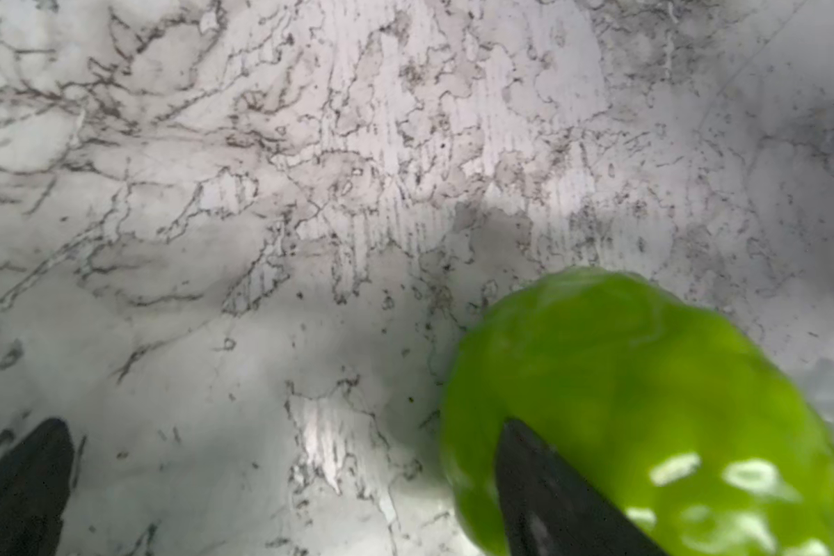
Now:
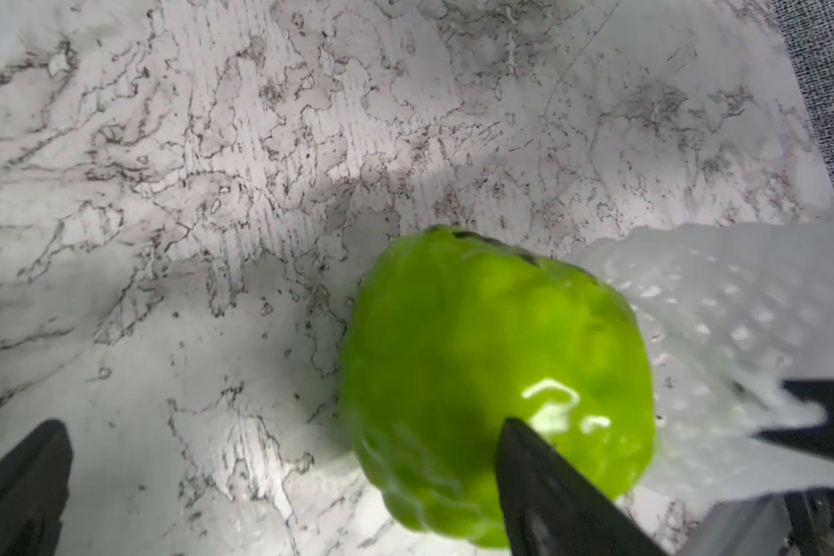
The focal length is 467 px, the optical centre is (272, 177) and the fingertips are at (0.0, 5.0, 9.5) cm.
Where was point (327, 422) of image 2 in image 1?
[438, 431]
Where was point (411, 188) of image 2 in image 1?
[546, 195]
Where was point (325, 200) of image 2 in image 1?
[456, 195]
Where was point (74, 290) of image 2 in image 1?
[207, 256]
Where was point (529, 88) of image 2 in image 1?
[685, 97]
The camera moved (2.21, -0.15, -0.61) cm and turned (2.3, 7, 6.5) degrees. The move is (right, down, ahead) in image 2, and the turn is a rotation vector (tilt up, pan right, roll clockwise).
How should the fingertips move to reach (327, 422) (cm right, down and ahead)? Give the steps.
In image 1: (438, 431)
Lens distortion: small
Corrected for the turn = (438, 431) rotated by (-2.3, -7, -6.5) degrees = (407, 428)
Disparity in x = 407 - 327 = 80 px
Pixels from centre = 407 - 272 = 135 px
Depth = (focal length * move right - pixels from centre * move ahead) / disparity = (467 * 2.21 - 135 * (-0.61)) / 80 = (1032.07 - (-82.35)) / 80 = 1114.42 / 80 = 13.9 cm
Right of the camera: about 1.6 cm
Down from the camera: about 6.8 cm
From the fingertips = (right, down, depth) - fingertips = (1.6, 6.8, 13.9) - (0.0, 5.0, 9.5) = (1.6, 1.8, 4.4) cm
If I closed now, would that point be between the fingertips? no
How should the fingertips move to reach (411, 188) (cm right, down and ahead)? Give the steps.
In image 1: (546, 195)
Lens distortion: small
Corrected for the turn = (546, 195) rotated by (-2.3, -7, -6.5) degrees = (476, 186)
Disparity in x = 476 - 411 = 65 px
Pixels from centre = 476 - 272 = 204 px
Depth = (focal length * move right - pixels from centre * move ahead) / disparity = (467 * 2.21 - 204 * (-0.61)) / 65 = (1032.07 - (-124.44)) / 65 = 1156.51 / 65 = 17.8 cm
Right of the camera = (x - centre x) * depth / focal length = (411 - 272) * 17.8 / 467 = 5.3 cm
Down from the camera = (y - centre y) * depth / focal length = (188 - 177) * 17.8 / 467 = 0.4 cm
From the fingertips = (right, down, depth) - fingertips = (5.3, 0.4, 17.8) - (0.0, 5.0, 9.5) = (5.3, -4.6, 8.3) cm
If I closed now, would that point be between the fingertips? no
